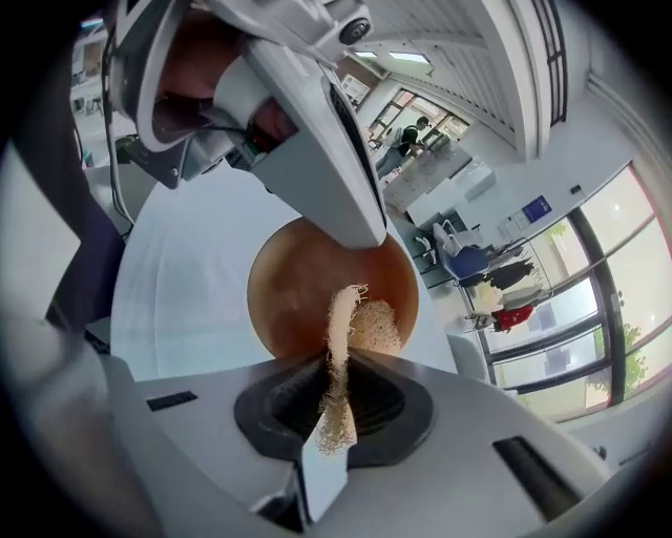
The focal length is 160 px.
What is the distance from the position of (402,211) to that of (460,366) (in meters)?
3.18

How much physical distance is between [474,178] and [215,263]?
3347 millimetres

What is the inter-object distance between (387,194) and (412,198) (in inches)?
24.01

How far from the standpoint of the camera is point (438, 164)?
2.36 meters

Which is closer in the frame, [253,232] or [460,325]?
[253,232]

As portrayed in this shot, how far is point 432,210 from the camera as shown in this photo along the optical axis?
8.306ft

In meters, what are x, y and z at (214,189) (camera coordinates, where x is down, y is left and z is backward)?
(-0.159, 0.247, -0.246)

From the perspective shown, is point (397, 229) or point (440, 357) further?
point (397, 229)

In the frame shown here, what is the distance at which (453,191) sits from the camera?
2.22m

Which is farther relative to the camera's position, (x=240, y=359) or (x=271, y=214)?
(x=271, y=214)

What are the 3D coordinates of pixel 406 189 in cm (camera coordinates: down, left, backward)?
(-166.8, -140.9, -293.6)

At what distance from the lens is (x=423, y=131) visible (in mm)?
2775

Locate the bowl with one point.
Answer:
[299, 280]

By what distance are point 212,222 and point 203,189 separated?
90 millimetres

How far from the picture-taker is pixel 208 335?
0.513ft

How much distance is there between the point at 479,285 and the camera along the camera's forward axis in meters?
2.45

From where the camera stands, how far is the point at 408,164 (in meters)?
2.83

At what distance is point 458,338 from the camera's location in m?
0.40
